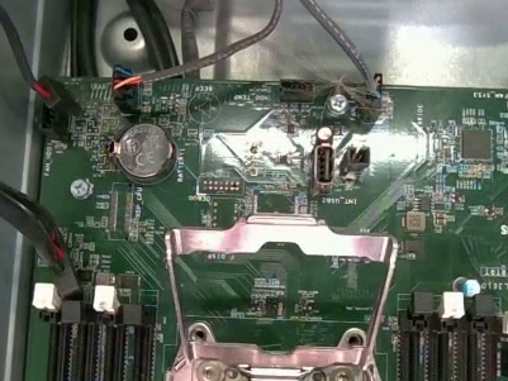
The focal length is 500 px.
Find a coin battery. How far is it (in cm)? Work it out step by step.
Location: (148, 152)
Opposite edges: (125, 129), (166, 177)
Span in the image = sqrt((166 - 125)**2 + (177 - 129)**2) = 63 px
Physical span ~ 2.3 cm
Distance from the camera = focal length * physical span / span in the image = 500 * 2.3 / 63 = 18.3 cm
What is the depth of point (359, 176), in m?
0.186
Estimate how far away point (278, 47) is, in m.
0.204
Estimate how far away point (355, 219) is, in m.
0.184
